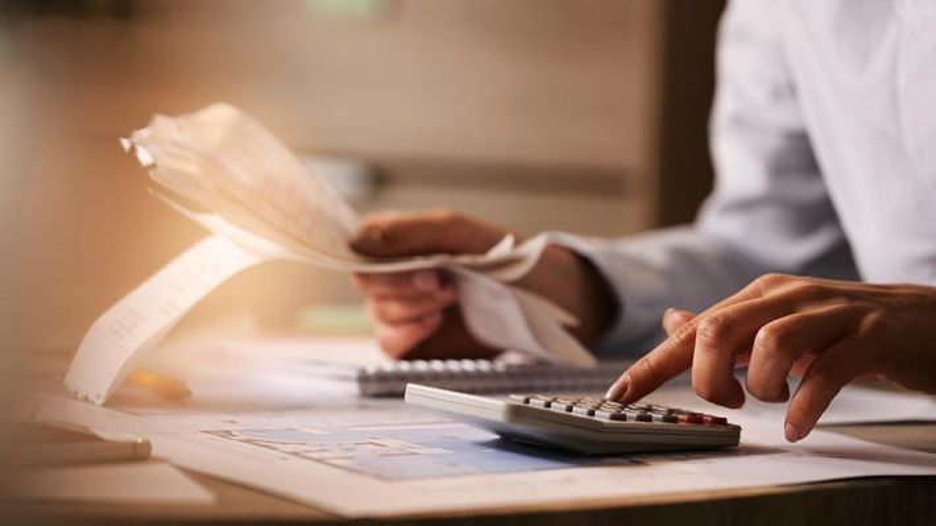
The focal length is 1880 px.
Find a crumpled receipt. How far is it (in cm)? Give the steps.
Pixel: (286, 230)
Opposite edges: (156, 194), (575, 321)
Apparent span = √((575 - 156)² + (321 - 194)²) = 438 px
Actual span ≈ 24.4 cm
Distance from the camera = focal length × actual span / apparent span = 1880 × 24.4 / 438 = 104.7 cm
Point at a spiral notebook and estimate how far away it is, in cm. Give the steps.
Pixel: (485, 376)
Opposite edges: (353, 379), (630, 363)
Apparent span = √((630 - 353)² + (379 - 363)²) = 277 px
Actual span ≈ 16.2 cm
Distance from the camera = focal length × actual span / apparent span = 1880 × 16.2 / 277 = 109.9 cm
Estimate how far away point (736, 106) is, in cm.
154.2
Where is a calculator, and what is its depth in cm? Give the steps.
Pixel: (582, 421)
Opposite edges: (408, 402), (740, 437)
Apparent span = √((740 - 408)² + (437 - 402)²) = 334 px
Actual span ≈ 14.7 cm
Distance from the camera = focal length × actual span / apparent span = 1880 × 14.7 / 334 = 82.7 cm
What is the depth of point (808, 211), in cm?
149.3
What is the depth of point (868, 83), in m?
1.206
